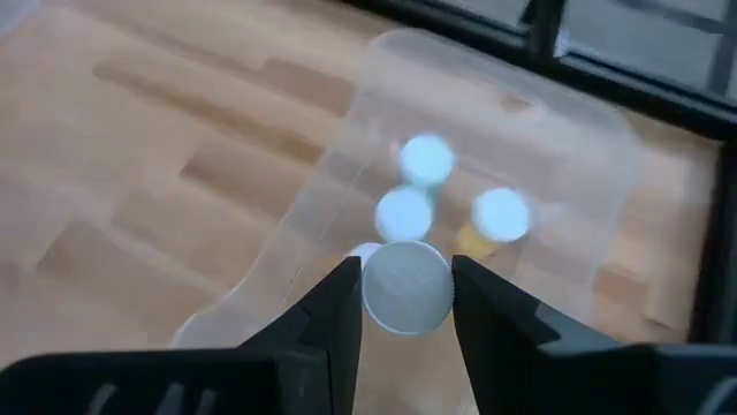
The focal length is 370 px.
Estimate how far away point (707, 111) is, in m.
0.255
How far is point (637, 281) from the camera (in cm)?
23.4
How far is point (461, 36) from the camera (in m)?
0.288
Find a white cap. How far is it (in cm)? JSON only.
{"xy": [403, 218], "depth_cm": 17.4}
